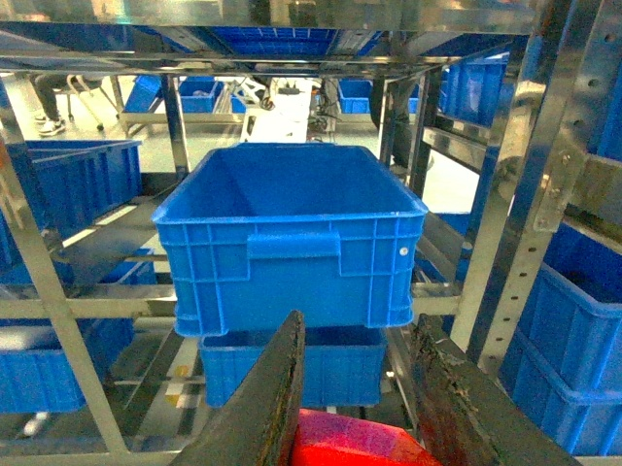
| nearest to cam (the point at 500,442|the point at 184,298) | The point at 500,442. |
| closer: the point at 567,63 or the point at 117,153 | The point at 567,63. |
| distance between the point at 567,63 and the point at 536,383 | 0.584 m. |
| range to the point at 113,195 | 1.062 m. |
